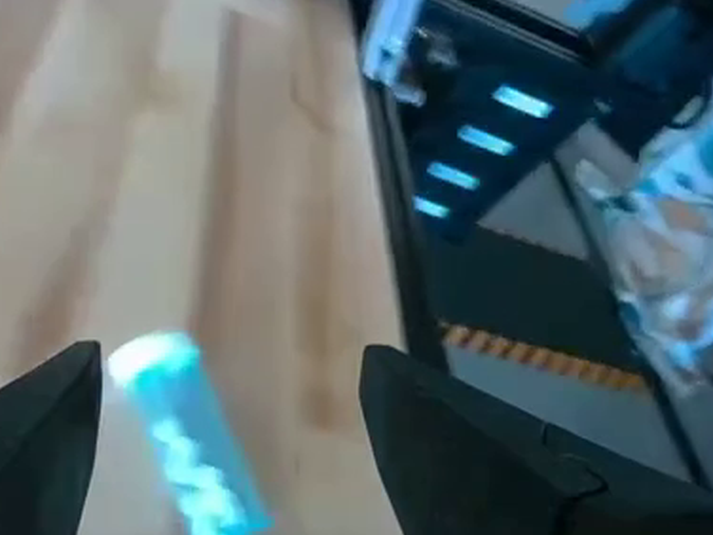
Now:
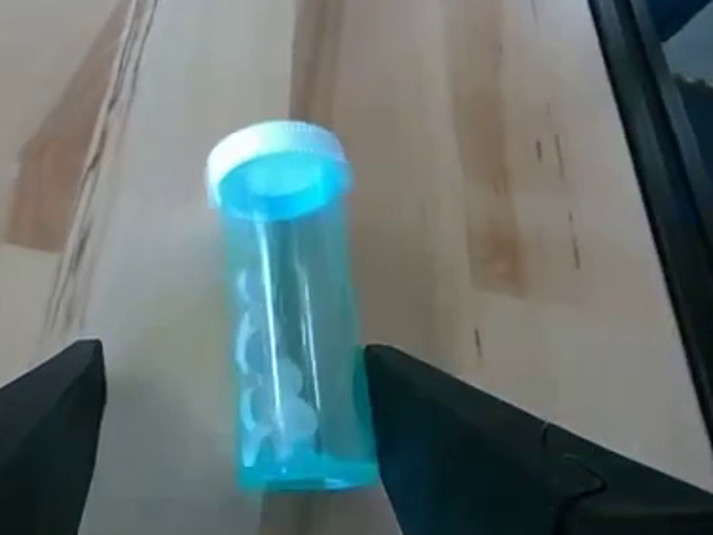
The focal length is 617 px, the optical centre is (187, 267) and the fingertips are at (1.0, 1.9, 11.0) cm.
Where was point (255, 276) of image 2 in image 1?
[167, 416]
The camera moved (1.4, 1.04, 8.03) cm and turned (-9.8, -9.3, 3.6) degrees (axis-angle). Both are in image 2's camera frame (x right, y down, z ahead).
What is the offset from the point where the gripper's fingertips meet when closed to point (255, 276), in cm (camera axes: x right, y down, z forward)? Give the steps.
Match in image 1: (167, 416)
Lens distortion: small
With the camera's turn undone = (167, 416) rotated by (9.8, 9.3, -3.6) degrees = (273, 306)
Disparity in y = 306 − 276 = 30 px
Pixels from centre = 306 − 267 = 39 px
Depth = (focal length × move down − pixels from centre × move ahead) ÷ disparity = (617 × 1.04 − 39 × 8.03) ÷ 30 = (641.68 − 313.17) ÷ 30 = 328.51 ÷ 30 = 11.0 cm
Right of the camera = (x − centre x) × depth ÷ focal length = (255 − 187) × 11.0 ÷ 617 = 1.2 cm
Down from the camera = (y − centre y) × depth ÷ focal length = (276 − 267) × 11.0 ÷ 617 = 0.2 cm
Offset = (right, down, depth) − fingertips = (1.2, 0.2, 11.0) − (1.0, 1.9, 11.0) = (0.2, -1.7, 0.0) cm
Would closing now pinch that exact spot? maybe
